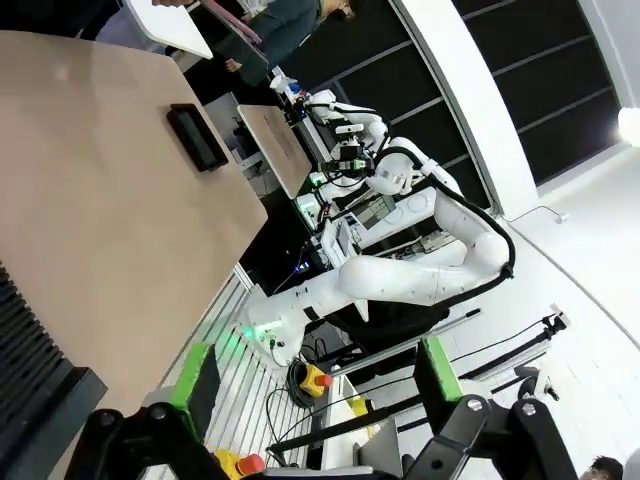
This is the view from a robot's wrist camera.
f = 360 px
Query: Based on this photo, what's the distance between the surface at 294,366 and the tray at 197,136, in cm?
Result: approximately 69.8 cm
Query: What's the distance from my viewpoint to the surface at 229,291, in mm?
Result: approximately 980 mm
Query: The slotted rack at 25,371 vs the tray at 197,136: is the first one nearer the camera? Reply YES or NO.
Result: YES
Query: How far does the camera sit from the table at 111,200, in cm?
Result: approximately 48.6 cm
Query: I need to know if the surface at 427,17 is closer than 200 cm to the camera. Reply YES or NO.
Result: NO
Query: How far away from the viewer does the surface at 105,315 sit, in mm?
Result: approximately 388 mm
